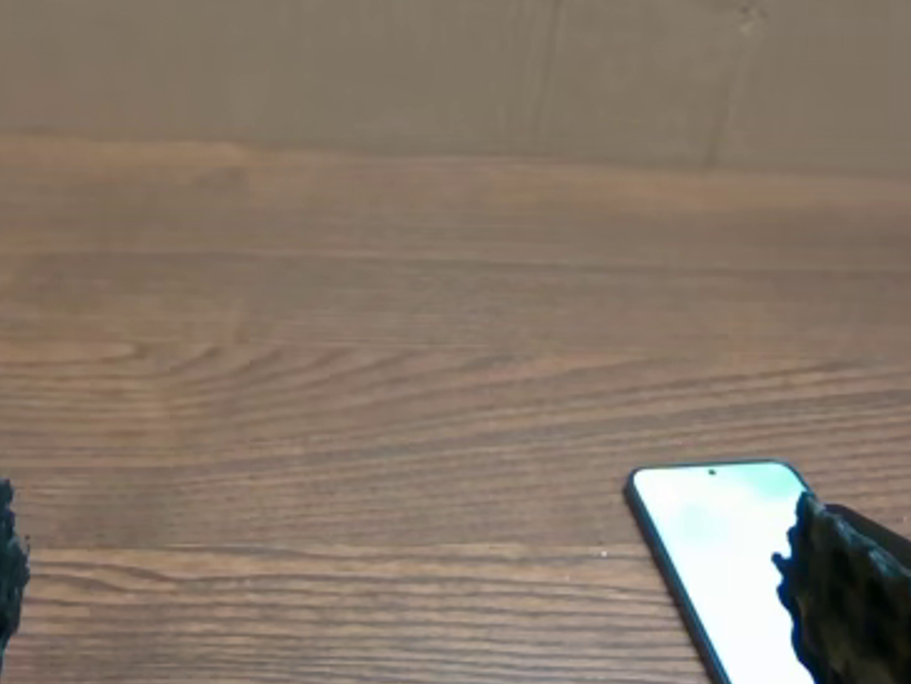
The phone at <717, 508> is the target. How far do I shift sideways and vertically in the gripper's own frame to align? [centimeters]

Go 12 centimeters right and 16 centimeters down.

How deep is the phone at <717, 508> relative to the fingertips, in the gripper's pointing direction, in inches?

Roughly 7 inches ahead of the tips.

